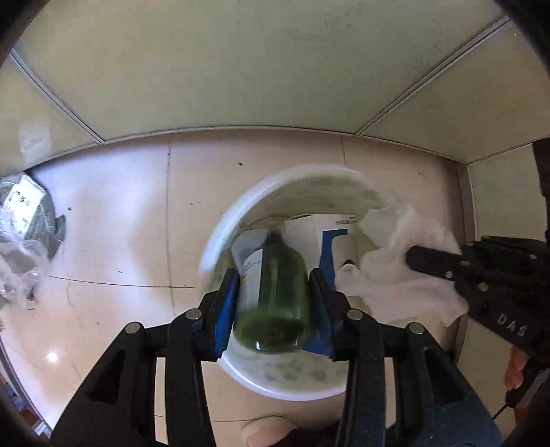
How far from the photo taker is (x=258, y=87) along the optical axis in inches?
7.42

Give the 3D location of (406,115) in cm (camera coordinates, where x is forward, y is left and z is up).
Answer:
(22.0, -17.8, 14.5)

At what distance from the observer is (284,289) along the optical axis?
0.306ft

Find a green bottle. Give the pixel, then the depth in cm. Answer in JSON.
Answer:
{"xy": [275, 296], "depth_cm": 9.0}

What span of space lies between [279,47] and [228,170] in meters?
0.166

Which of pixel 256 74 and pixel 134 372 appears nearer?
pixel 134 372

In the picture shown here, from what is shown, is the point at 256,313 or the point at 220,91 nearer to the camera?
the point at 256,313

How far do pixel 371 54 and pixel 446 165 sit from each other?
404mm

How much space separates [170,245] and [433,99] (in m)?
0.374

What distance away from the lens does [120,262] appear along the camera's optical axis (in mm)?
215

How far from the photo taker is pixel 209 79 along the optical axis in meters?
0.166

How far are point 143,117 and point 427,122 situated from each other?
391mm

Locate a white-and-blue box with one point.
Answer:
(320, 237)

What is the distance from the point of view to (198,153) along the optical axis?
257 millimetres

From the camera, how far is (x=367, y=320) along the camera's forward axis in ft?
0.229

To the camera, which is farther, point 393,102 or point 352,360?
point 393,102

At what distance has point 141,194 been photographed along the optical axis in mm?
229

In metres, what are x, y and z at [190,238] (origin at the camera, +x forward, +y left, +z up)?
(0.245, 0.104, -0.019)

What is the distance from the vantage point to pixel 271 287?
0.305ft
